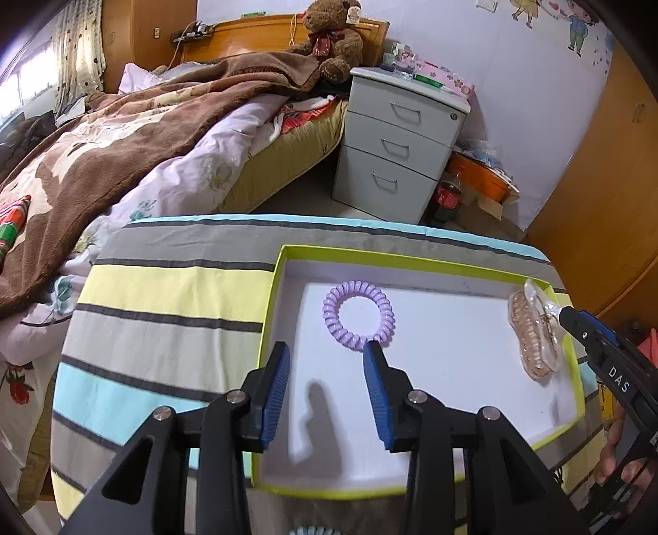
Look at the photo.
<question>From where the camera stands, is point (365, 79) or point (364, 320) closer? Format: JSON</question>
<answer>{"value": "point (364, 320)"}</answer>
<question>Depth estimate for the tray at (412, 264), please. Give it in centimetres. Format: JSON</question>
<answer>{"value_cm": 18.1}</answer>
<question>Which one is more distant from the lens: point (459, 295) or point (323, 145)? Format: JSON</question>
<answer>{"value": "point (323, 145)"}</answer>
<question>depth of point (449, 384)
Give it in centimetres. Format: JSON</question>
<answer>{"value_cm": 15.5}</answer>
